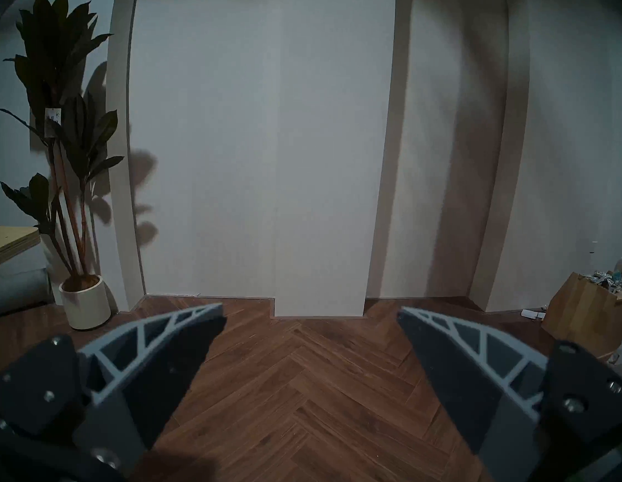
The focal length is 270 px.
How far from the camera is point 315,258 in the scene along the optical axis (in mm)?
1367

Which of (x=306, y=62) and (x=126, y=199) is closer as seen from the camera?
(x=306, y=62)

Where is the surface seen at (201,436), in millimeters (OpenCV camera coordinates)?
(-346, 619, 771)

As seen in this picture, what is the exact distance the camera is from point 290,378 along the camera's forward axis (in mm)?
1043

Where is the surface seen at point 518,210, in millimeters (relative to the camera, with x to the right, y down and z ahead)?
(1160, -164, 1380)

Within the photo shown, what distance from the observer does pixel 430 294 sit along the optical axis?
1.72m

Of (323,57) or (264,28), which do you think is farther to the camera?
(264,28)

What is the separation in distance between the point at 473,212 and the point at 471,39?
1.00 meters

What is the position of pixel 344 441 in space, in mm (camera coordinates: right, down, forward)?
(107, 636, 796)

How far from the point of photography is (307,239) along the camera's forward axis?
1329mm

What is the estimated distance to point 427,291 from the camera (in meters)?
1.71

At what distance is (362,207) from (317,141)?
38.0cm

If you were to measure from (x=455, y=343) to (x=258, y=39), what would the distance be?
153.3 centimetres

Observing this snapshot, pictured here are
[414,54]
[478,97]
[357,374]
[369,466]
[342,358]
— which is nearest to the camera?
[369,466]

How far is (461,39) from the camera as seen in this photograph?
1.26 metres

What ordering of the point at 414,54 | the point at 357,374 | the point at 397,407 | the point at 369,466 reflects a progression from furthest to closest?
1. the point at 414,54
2. the point at 357,374
3. the point at 397,407
4. the point at 369,466

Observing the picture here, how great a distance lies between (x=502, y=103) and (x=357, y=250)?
1224 millimetres

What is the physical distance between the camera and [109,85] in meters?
1.05

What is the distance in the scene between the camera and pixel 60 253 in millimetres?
1087

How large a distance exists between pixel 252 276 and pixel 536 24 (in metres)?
2.16

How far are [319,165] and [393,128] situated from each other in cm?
50.1

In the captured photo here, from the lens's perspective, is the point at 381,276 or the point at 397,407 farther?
the point at 381,276

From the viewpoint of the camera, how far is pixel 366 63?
3.615ft
